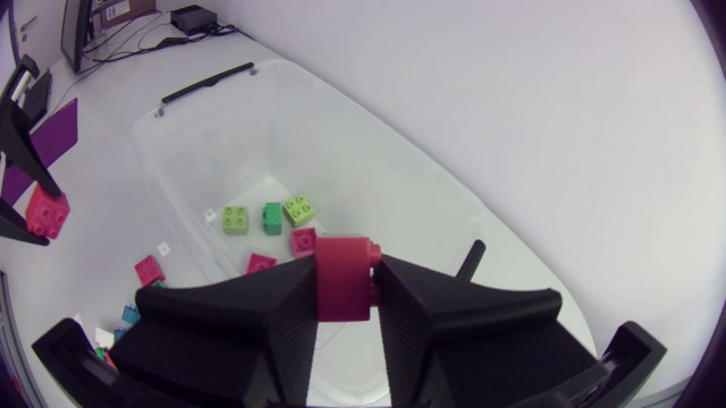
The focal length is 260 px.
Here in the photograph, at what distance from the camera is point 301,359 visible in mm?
64

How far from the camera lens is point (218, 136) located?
0.26 metres

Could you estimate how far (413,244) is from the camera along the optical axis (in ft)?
0.87

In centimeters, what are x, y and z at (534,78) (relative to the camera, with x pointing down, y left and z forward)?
(-17.4, -28.1, 29.8)

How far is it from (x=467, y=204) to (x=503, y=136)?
0.27 meters

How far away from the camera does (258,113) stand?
282 millimetres

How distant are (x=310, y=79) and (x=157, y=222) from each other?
28.4 centimetres

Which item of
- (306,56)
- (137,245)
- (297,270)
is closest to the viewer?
(297,270)

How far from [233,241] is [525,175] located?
19.00 inches

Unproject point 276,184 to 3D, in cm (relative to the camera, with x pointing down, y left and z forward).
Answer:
(-1.0, 11.4, 37.2)

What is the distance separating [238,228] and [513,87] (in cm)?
45.2

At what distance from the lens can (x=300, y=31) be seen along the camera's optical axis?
0.54 metres

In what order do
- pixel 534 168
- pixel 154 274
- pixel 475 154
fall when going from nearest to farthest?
1. pixel 154 274
2. pixel 534 168
3. pixel 475 154

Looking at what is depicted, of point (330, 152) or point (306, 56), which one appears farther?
point (306, 56)

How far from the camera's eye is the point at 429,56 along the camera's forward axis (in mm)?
396

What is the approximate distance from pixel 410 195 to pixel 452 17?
32.1 cm

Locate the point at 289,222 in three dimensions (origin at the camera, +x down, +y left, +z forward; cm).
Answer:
(4.3, 8.4, 33.8)

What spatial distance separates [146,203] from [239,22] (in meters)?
0.67

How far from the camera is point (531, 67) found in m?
0.29

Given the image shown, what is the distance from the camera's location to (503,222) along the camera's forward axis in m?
0.47

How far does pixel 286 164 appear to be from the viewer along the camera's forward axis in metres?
0.34

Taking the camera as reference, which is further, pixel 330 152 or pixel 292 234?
pixel 292 234

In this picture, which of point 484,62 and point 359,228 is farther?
point 484,62
